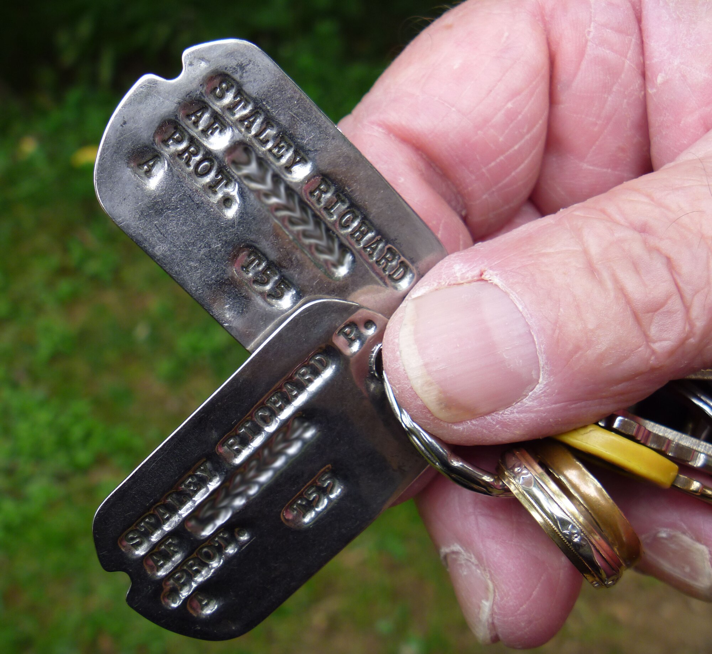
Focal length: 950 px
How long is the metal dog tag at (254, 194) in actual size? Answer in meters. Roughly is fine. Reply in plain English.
Measured end to end, the metal dog tag at (254, 194) is approximately 0.05 meters.
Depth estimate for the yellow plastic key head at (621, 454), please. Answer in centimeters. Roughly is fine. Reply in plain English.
The yellow plastic key head at (621, 454) is at a depth of 13 centimeters.
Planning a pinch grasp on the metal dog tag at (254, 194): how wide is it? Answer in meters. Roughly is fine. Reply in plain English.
The breadth of the metal dog tag at (254, 194) is about 0.03 meters.
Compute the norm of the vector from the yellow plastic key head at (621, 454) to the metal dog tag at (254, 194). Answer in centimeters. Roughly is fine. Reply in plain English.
The yellow plastic key head at (621, 454) and the metal dog tag at (254, 194) are 6 centimeters apart.
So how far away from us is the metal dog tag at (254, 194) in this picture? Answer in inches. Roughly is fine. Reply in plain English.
The metal dog tag at (254, 194) appears at a camera distance of 6 inches.
